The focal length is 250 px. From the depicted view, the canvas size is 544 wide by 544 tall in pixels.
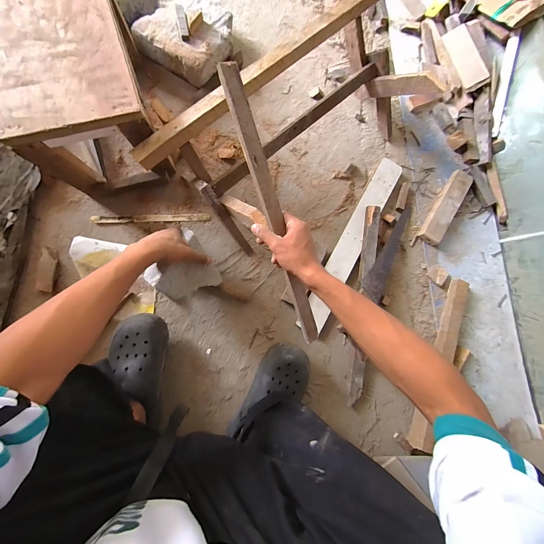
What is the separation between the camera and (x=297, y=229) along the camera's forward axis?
39.4cm

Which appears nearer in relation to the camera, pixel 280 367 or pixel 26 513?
pixel 26 513

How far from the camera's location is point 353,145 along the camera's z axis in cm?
68.8

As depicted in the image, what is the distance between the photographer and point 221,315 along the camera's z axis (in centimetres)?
60.5

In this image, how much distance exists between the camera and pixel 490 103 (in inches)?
26.32

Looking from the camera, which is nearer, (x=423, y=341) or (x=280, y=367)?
(x=423, y=341)

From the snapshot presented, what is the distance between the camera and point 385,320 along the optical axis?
0.34 metres

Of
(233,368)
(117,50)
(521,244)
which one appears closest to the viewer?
(117,50)

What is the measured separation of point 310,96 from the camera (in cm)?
68.8

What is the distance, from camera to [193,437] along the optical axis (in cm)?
43.7

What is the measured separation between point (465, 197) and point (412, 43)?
0.48m

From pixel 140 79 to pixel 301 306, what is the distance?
0.70 m

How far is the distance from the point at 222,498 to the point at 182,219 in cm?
54.3

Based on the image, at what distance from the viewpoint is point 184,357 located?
586 mm

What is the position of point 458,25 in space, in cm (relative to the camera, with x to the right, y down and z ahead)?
(52.3, -69.0, 69.2)

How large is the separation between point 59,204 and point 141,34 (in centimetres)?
45.4

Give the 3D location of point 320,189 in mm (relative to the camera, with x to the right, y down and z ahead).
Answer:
(130, -222, 664)

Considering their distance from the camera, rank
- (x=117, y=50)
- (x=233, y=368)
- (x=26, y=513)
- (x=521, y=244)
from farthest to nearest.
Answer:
(x=521, y=244) > (x=233, y=368) > (x=117, y=50) > (x=26, y=513)

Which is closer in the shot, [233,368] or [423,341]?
[423,341]

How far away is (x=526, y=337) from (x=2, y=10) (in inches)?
51.87

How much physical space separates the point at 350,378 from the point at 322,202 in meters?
0.45

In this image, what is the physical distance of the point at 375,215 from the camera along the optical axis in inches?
24.61

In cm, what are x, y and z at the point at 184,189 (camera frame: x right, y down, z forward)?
(-22.4, -21.1, 63.2)
